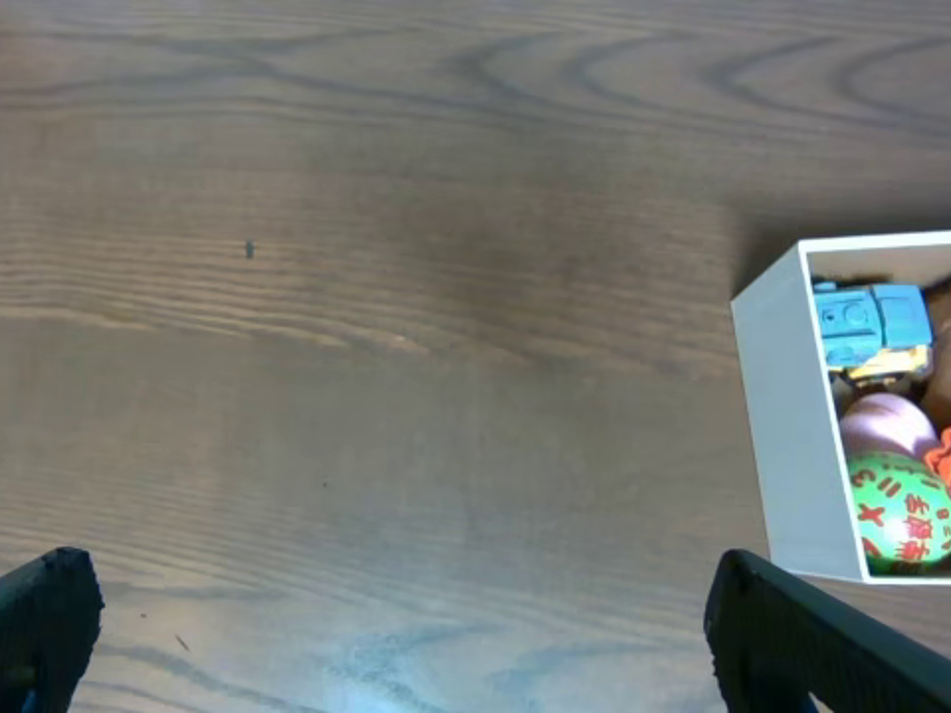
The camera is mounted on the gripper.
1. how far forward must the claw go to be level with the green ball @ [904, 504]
about 19.0 centimetres
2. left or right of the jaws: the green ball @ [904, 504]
right
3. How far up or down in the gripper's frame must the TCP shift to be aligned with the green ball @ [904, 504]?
down: 13.9 centimetres
